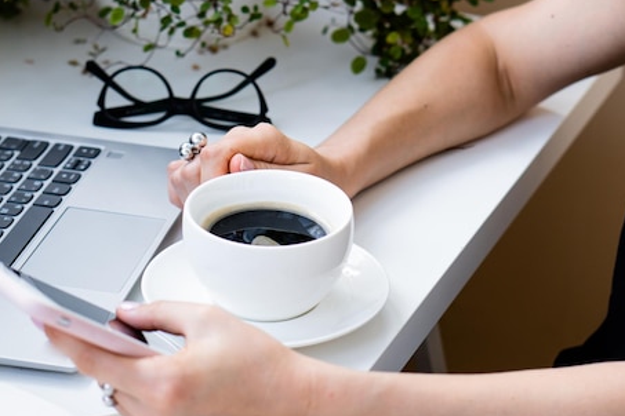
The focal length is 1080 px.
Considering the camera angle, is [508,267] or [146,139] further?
[508,267]

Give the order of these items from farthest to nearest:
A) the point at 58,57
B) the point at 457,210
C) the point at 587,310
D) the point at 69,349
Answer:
the point at 587,310 > the point at 58,57 > the point at 457,210 > the point at 69,349

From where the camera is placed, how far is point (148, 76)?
3.49 ft

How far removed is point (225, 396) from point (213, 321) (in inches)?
1.6

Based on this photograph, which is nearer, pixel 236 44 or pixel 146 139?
pixel 146 139

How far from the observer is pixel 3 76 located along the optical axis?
105 cm

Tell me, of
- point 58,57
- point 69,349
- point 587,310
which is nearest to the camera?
point 69,349

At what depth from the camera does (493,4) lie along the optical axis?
56.5 inches

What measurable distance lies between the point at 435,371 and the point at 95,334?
22.3 inches

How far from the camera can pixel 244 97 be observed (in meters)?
1.03

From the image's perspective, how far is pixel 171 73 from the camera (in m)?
1.08

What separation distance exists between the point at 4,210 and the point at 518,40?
477 mm

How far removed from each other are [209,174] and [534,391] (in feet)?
0.93

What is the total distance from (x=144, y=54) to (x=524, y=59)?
0.39 metres

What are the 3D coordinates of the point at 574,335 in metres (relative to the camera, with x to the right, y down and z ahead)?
(0.39, 0.19, 1.59)

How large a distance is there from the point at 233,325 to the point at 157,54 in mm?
567

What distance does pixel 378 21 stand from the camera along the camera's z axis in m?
1.06

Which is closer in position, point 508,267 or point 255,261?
point 255,261

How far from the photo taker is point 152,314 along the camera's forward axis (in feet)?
2.00

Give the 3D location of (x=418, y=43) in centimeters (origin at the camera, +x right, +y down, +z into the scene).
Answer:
(11, -16, 108)

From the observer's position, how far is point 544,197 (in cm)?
154

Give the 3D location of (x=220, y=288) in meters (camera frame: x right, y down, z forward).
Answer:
(-0.06, 0.05, 0.66)

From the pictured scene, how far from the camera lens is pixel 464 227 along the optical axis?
0.84m
